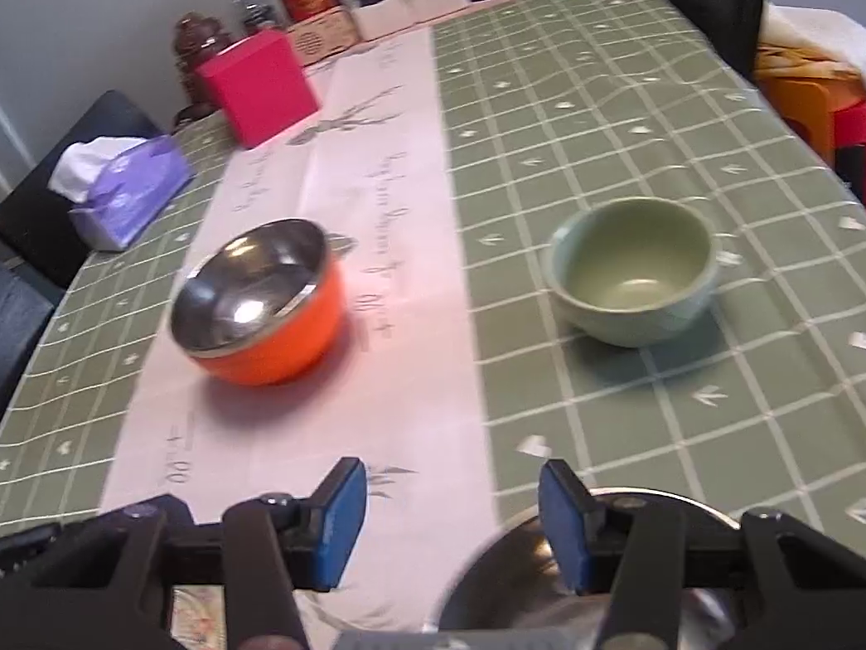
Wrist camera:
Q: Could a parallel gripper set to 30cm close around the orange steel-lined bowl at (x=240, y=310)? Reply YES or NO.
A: YES
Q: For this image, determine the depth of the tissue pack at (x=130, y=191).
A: I'd estimate 70.0cm.
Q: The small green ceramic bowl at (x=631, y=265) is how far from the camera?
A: 37.7cm.
